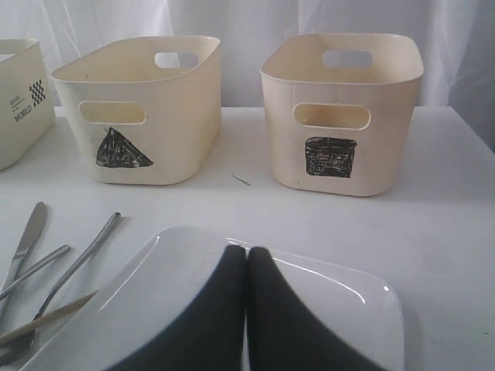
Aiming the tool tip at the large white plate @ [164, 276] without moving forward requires 0.071 metres to the left and 0.134 metres down.
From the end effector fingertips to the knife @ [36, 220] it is 0.386 metres.
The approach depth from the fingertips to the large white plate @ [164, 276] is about 0.188 metres.
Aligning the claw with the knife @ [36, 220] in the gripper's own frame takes 0.229 metres to the left and 0.127 metres down.
